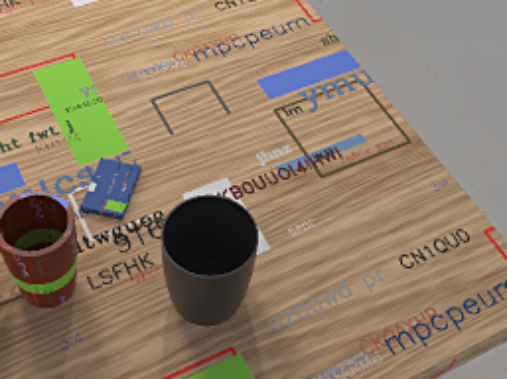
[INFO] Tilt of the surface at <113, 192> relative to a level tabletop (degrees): 0
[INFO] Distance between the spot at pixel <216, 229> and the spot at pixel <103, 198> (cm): 11.0
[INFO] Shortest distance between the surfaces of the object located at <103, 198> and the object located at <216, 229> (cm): 6.6
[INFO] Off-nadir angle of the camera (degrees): 36
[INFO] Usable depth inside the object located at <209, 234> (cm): 7.6
